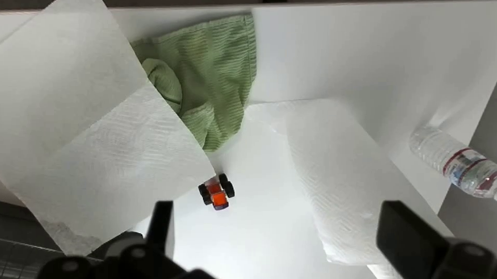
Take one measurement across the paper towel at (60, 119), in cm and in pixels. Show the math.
Real size ≈ 29.8 cm
Edge pixels: (1, 43), (139, 220)
Apparent size = √((139 - 1)² + (220 - 43)²) = 224 px
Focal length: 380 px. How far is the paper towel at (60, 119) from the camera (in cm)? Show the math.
Distance = focal length · real size / apparent size = 380 · 29.8 / 224 = 50.6 cm
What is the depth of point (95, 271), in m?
0.11
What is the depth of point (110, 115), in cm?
50.6
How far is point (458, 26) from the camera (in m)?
0.64
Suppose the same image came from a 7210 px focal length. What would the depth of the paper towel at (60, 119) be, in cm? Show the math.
Distance = focal length · real size / apparent size = 7210 · 29.8 / 224 = 959.2 cm
